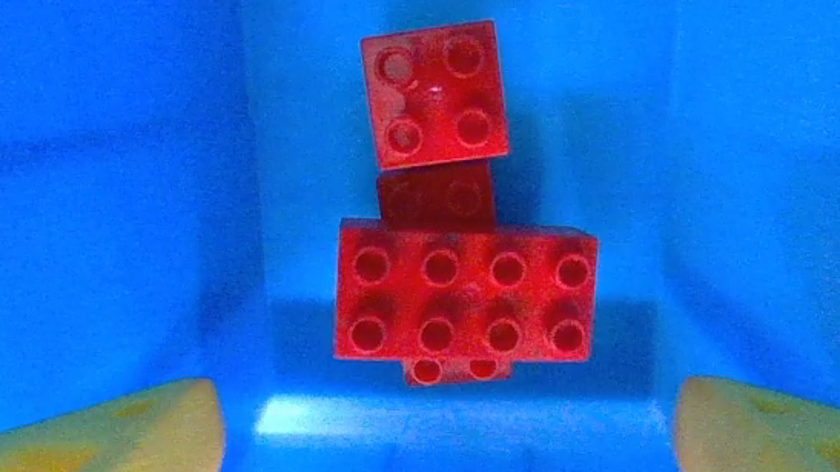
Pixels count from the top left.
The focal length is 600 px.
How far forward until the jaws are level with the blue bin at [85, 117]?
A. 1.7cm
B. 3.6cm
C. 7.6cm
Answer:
B
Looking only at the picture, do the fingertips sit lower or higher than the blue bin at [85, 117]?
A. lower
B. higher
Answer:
A
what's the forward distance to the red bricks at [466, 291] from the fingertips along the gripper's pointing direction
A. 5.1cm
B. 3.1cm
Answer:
A
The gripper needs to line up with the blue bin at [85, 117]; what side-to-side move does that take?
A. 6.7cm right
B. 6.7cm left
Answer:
B
